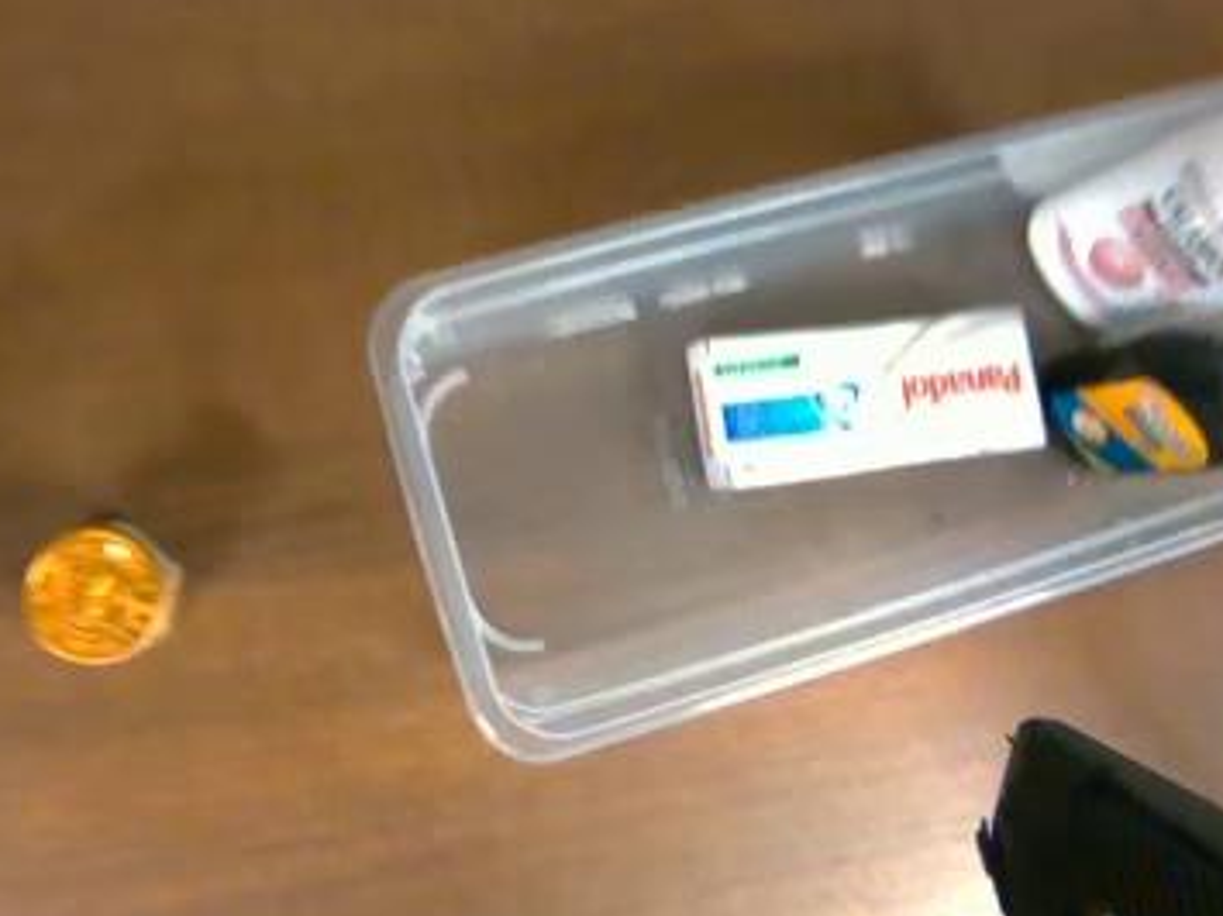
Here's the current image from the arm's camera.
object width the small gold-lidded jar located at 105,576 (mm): 43
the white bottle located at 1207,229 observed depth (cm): 36.1
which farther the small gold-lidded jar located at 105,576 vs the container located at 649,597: container
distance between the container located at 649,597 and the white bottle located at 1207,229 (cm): 22.1
